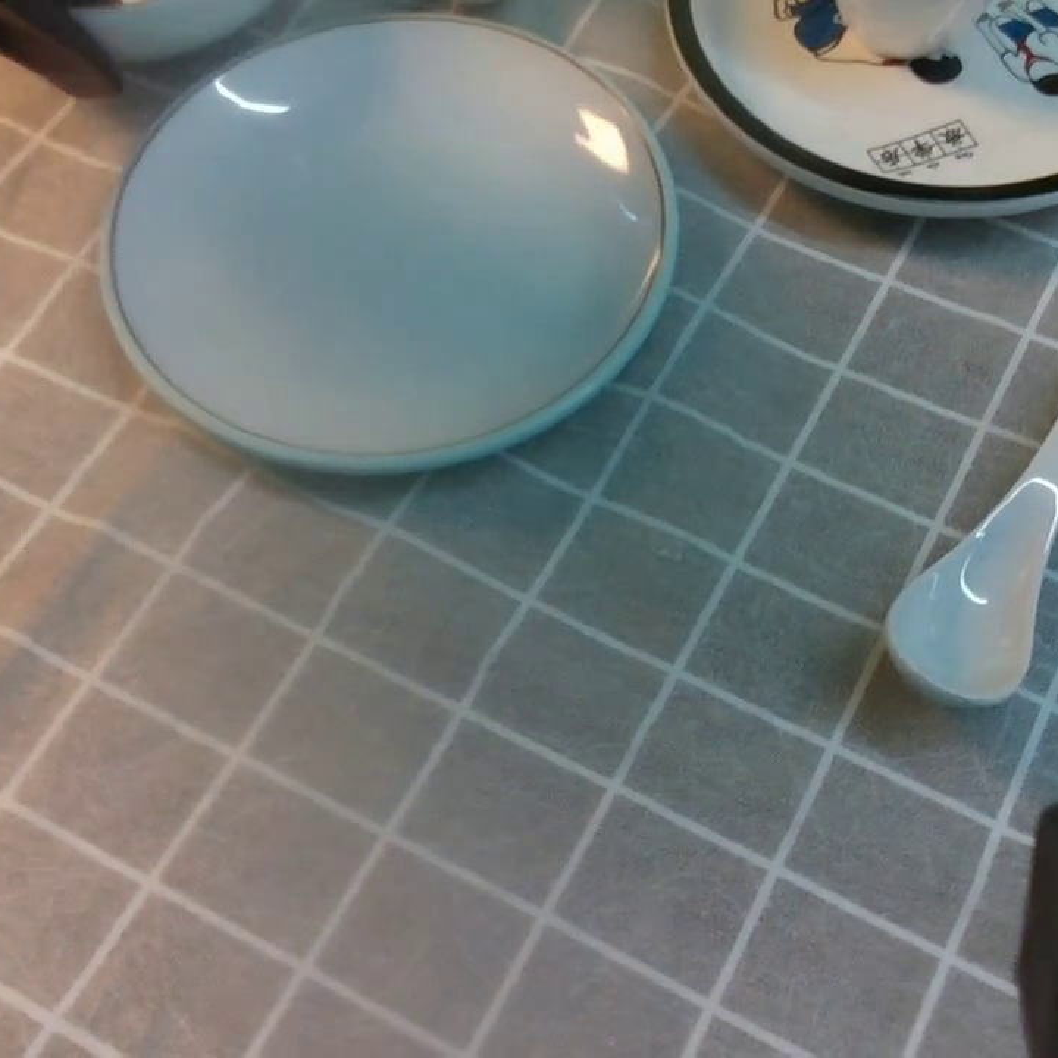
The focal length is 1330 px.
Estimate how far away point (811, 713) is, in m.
0.373
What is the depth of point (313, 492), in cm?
40.3
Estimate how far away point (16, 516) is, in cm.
39.9
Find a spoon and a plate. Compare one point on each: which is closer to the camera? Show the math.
Spoon: pixel (957, 629), depth ≈ 36.1 cm
Plate: pixel (396, 222), depth ≈ 44.0 cm
Compare the depths: 36.1 < 44.0
Closer: spoon
